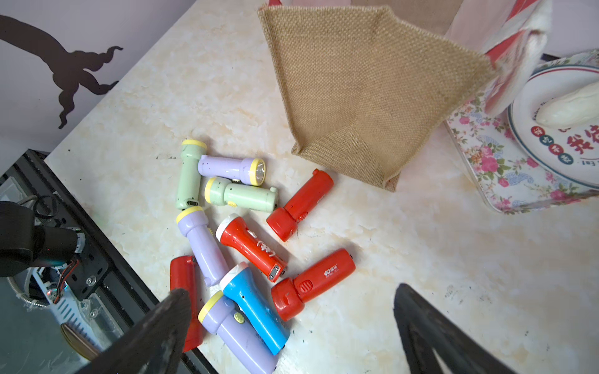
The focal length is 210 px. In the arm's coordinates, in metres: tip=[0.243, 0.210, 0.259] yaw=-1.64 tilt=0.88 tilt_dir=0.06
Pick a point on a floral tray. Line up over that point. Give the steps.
Floral tray: pixel (518, 187)
Spot straight below the gripper: (316, 285)
Error right in the picture: about 0.308 m
Error up in the picture: about 0.127 m
Picture right, in the arm's axes = (cos(yaw), sin(yaw)) = (cos(-1.64), sin(-1.64)) = (-0.069, -0.998)
Picture up, in the arm's axes = (-sin(yaw), cos(yaw)) = (0.998, -0.069)
Move = error right * picture right + error up * picture up = 0.308 * (-0.069, -0.998) + 0.127 * (0.998, -0.069) = (0.105, -0.316) m
Target = tip + move = (0.243, 0.210) + (0.105, -0.316) = (0.348, -0.106) m
Length of the move = sqrt(0.105^2 + (-0.316)^2) = 0.333 m
Lined up to begin with (within 0.02 m)? 0.333 >= 0.02, so no
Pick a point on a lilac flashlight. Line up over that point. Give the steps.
Lilac flashlight: pixel (246, 170)
Spot straight below the gripper: (316, 285)
Error right in the picture: about -0.111 m
Error up in the picture: about 0.163 m
Picture right, in the arm's axes = (cos(yaw), sin(yaw)) = (cos(-1.64), sin(-1.64)) = (-0.069, -0.998)
Picture up, in the arm's axes = (-sin(yaw), cos(yaw)) = (0.998, -0.069)
Move = error right * picture right + error up * picture up = -0.111 * (-0.069, -0.998) + 0.163 * (0.998, -0.069) = (0.170, 0.100) m
Target = tip + move = (0.243, 0.210) + (0.170, 0.100) = (0.413, 0.310) m
Length of the move = sqrt(0.170^2 + 0.100^2) = 0.197 m
Lined up to begin with (within 0.02 m)? 0.197 >= 0.02, so no
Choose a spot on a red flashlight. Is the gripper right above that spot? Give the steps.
Red flashlight: pixel (294, 292)
Spot straight below the gripper: (316, 285)
Error right in the picture: about -0.030 m
Error up in the picture: about -0.009 m
Picture right, in the arm's axes = (cos(yaw), sin(yaw)) = (cos(-1.64), sin(-1.64)) = (-0.069, -0.998)
Picture up, in the arm's axes = (-sin(yaw), cos(yaw)) = (0.998, -0.069)
Move = error right * picture right + error up * picture up = -0.030 * (-0.069, -0.998) + (-0.009) * (0.998, -0.069) = (-0.007, 0.031) m
Target = tip + move = (0.243, 0.210) + (-0.007, 0.031) = (0.236, 0.241) m
Length of the move = sqrt((-0.007)^2 + 0.031^2) = 0.032 m
Lined up (within 0.02 m)? 0.032 >= 0.02, so no
